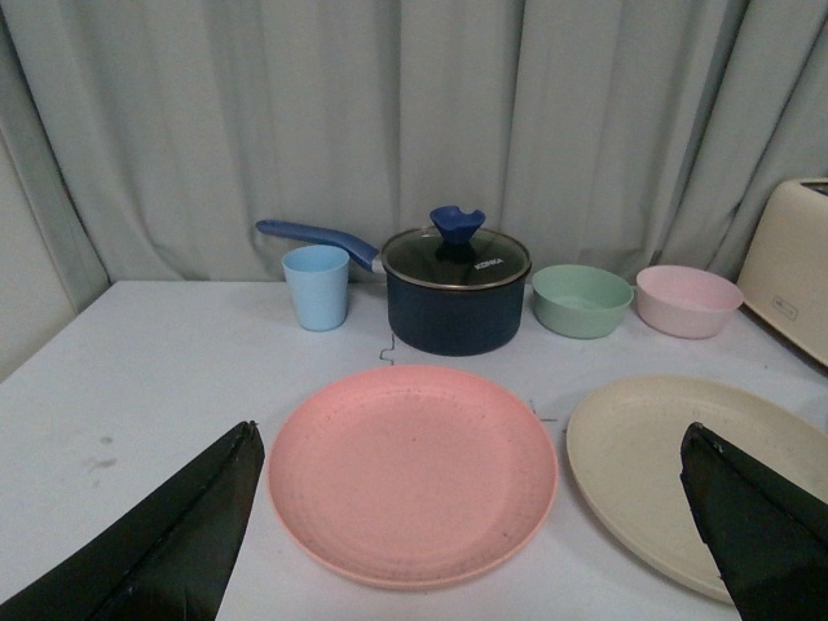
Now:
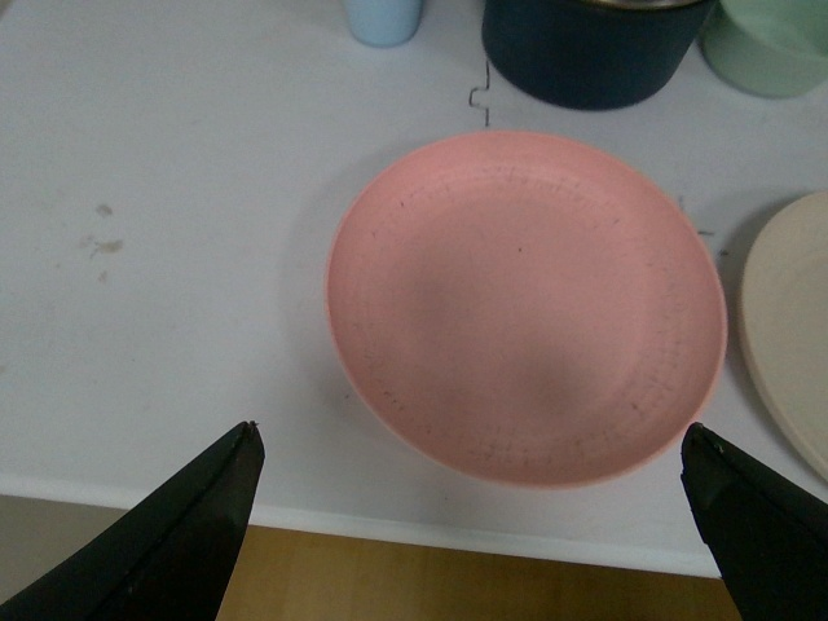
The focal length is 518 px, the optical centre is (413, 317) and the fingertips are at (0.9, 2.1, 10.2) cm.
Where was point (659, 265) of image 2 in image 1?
[515, 440]
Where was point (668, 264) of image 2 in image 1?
[521, 438]
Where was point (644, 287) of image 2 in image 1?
[507, 455]
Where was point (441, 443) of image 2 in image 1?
[355, 571]
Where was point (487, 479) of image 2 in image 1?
[391, 591]
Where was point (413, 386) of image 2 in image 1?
[333, 534]
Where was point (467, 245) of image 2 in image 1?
[376, 440]
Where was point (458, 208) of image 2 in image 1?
[370, 418]
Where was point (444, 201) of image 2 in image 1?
[359, 414]
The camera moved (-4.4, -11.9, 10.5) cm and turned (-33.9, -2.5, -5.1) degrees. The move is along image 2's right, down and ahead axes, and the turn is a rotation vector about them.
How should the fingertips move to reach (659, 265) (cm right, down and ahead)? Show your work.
In image 1: (515, 440)
Lens distortion: small
Corrected for the turn = (515, 440) rotated by (33.9, 2.5, 5.1) degrees = (546, 133)
Disparity in y = 133 − 265 = -132 px
Pixels from centre = 133 − 317 = -184 px
Depth = (focal length × move down − pixels from centre × move ahead) ÷ disparity = (518 × (-11.9) − (-184) × 10.5) ÷ (-132) = (-6164.2 − (-1932)) ÷ (-132) = -4232.2 ÷ (-132) = 32.1 cm
Right of the camera = (x − centre x) × depth ÷ focal length = (659 − 413) × 32.1 ÷ 518 = 15.2 cm
Down from the camera = (y − centre y) × depth ÷ focal length = (265 − 317) × 32.1 ÷ 518 = -3.2 cm
From the fingertips = (right, down, depth) − fingertips = (15.2, -3.2, 32.1) − (0.9, 2.1, 10.2) = (14.3, -5.3, 21.9) cm
Would closing now pinch that exact spot? no
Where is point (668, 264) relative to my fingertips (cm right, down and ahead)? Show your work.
In image 1: (521, 438)
Lens distortion: small
Corrected for the turn = (521, 438) rotated by (33.9, 2.5, 5.1) degrees = (552, 132)
Disparity in y = 132 − 264 = -132 px
Pixels from centre = 132 − 317 = -185 px
Depth = (focal length × move down − pixels from centre × move ahead) ÷ disparity = (518 × (-11.9) − (-185) × 10.5) ÷ (-132) = (-6164.2 − (-1942.5)) ÷ (-132) = -4221.7 ÷ (-132) = 32.0 cm
Right of the camera = (x − centre x) × depth ÷ focal length = (668 − 413) × 32.0 ÷ 518 = 15.8 cm
Down from the camera = (y − centre y) × depth ÷ focal length = (264 − 317) × 32.0 ÷ 518 = -3.3 cm
From the fingertips = (right, down, depth) − fingertips = (15.8, -3.3, 32.0) − (0.9, 2.1, 10.2) = (14.9, -5.4, 21.8) cm
Would closing now pinch that exact spot? no
